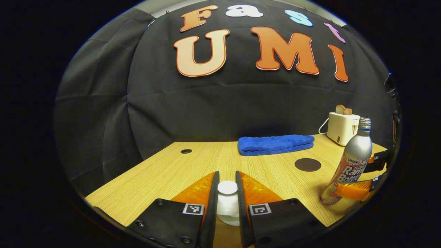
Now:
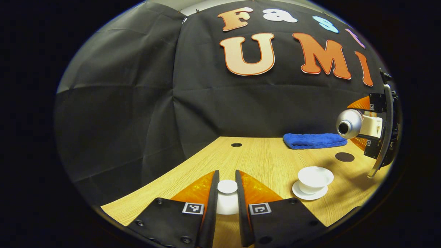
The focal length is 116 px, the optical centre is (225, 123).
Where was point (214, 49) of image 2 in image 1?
[169, 51]
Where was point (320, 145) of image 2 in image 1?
[277, 150]
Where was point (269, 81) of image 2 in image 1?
[219, 81]
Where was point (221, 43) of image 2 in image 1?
[175, 44]
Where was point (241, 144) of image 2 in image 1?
[191, 150]
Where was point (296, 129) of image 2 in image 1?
[252, 131]
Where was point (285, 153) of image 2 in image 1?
[234, 161]
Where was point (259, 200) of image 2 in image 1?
on the gripper
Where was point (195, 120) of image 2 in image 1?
[148, 125]
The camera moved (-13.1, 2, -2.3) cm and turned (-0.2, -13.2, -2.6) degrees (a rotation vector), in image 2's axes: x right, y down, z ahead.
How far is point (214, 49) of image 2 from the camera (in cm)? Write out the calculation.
Match in image 1: (169, 51)
Lens distortion: too large to triangulate
Depth ≈ 59.6 cm
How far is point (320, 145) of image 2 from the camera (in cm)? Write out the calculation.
Match in image 1: (277, 150)
Lens distortion: too large to triangulate
Depth ≈ 39.4 cm
